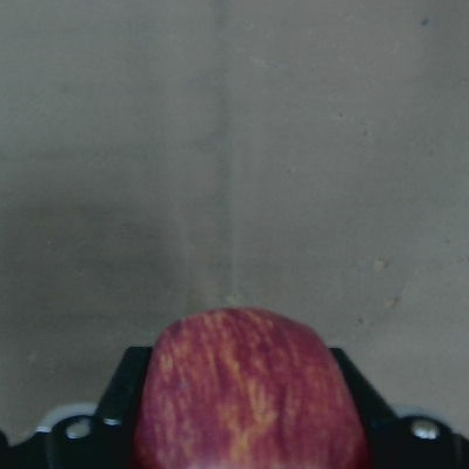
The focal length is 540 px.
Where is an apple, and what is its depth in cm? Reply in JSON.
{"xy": [246, 400], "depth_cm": 10.2}
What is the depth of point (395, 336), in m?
0.170
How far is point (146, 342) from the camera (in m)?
0.174
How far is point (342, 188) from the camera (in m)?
0.162
